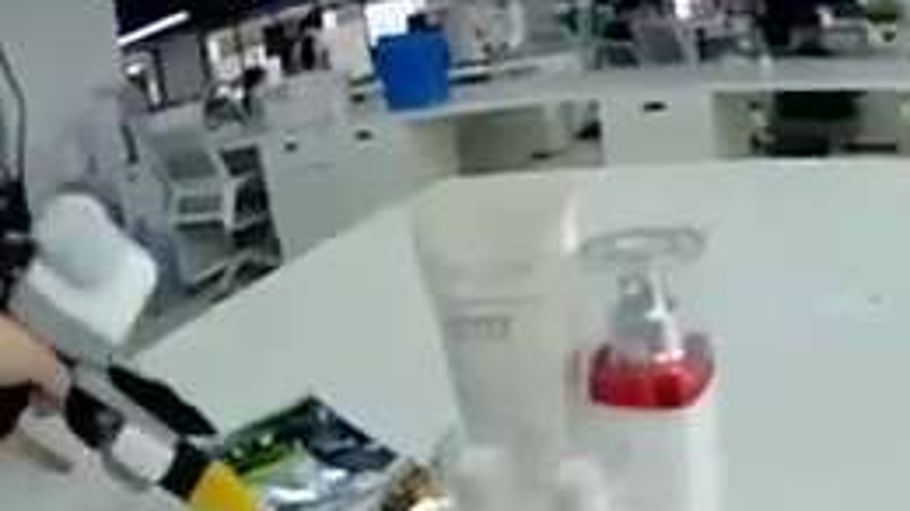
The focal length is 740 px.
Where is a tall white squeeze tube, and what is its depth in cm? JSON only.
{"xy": [495, 236], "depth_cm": 23.4}
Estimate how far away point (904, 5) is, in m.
4.081
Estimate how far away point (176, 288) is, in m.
3.267
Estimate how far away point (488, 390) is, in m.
0.253
